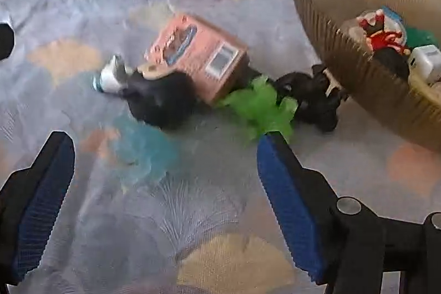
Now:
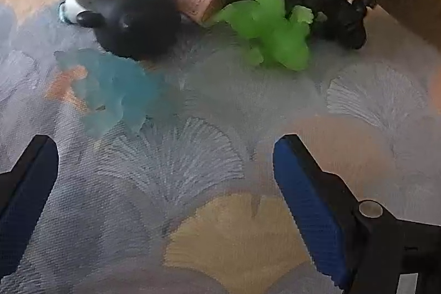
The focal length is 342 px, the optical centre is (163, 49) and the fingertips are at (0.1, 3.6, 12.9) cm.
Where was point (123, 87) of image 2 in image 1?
[151, 149]
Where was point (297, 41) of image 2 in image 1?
[284, 123]
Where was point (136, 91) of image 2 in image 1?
[159, 152]
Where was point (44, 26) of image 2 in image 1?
[78, 90]
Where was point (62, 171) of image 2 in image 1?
[95, 206]
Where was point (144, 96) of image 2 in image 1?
[165, 157]
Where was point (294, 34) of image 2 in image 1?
[282, 118]
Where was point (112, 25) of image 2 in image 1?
[146, 101]
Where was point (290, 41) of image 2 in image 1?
[279, 123]
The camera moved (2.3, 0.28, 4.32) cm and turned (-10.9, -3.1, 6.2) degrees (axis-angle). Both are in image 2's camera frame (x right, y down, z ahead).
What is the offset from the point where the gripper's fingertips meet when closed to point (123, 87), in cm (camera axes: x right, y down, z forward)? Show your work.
Match in image 1: (151, 149)
Lens distortion: small
Without the rotation = (151, 149) rotated by (10.9, 3.1, -6.2) degrees = (177, 81)
Parallax in x = 177 - 123 = 54 px
Pixels from centre = 177 - 163 = 14 px
Depth = (focal length * move right - pixels from centre * move ahead) / parallax = (342 * 2.3 - 14 * 4.32) / 54 = (786.6 - 60.48) / 54 = 726.12 / 54 = 13.4 cm
Right of the camera = (x - centre x) * depth / focal length = (123 - 163) * 13.4 / 342 = -1.6 cm
Down from the camera = (y - centre y) * depth / focal length = (87 - 49) * 13.4 / 342 = 1.5 cm
From the fingertips = (right, down, depth) - fingertips = (-1.6, 1.5, 13.4) - (0.1, 3.6, 12.9) = (-1.7, -2.1, 0.5) cm
Between the fingers? no
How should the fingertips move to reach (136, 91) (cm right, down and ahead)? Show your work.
Match in image 1: (159, 152)
Lens distortion: small
Without the rotation = (159, 152) rotated by (10.9, 3.1, -6.2) degrees = (185, 83)
Parallax in x = 185 - 136 = 49 px
Pixels from centre = 185 - 163 = 22 px
Depth = (focal length * move right - pixels from centre * move ahead) / parallax = (342 * 2.3 - 22 * 4.32) / 49 = (786.6 - 95.04) / 49 = 691.56 / 49 = 14.1 cm
Right of the camera = (x - centre x) * depth / focal length = (136 - 163) * 14.1 / 342 = -1.1 cm
Down from the camera = (y - centre y) * depth / focal length = (91 - 49) * 14.1 / 342 = 1.7 cm
From the fingertips = (right, down, depth) - fingertips = (-1.1, 1.7, 14.1) - (0.1, 3.6, 12.9) = (-1.2, -1.9, 1.2) cm
Between the fingers? no
